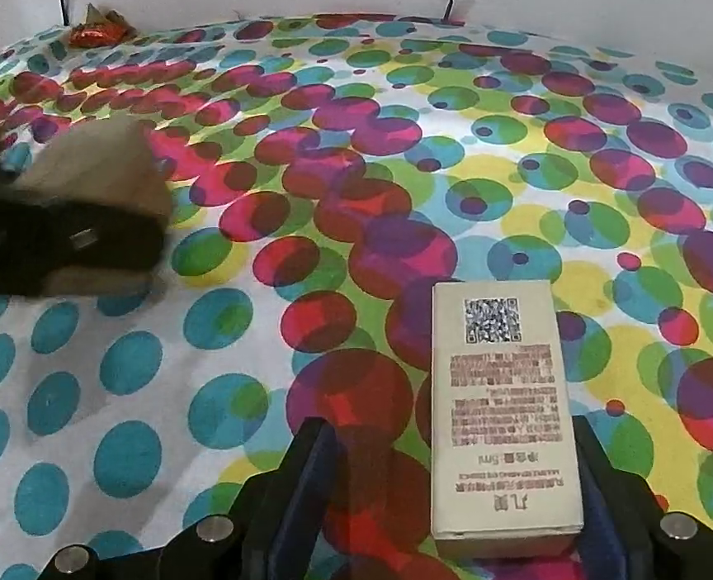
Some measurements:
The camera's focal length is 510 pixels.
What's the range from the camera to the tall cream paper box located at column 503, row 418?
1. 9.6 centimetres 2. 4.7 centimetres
1.
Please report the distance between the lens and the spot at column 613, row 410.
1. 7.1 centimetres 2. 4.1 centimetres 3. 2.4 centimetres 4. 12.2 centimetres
4.
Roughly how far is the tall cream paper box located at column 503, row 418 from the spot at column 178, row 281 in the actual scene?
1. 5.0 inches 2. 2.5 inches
1.
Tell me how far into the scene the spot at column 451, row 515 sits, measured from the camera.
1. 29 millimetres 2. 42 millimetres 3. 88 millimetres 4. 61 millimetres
3.
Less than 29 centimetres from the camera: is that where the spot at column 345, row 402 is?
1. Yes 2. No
1.
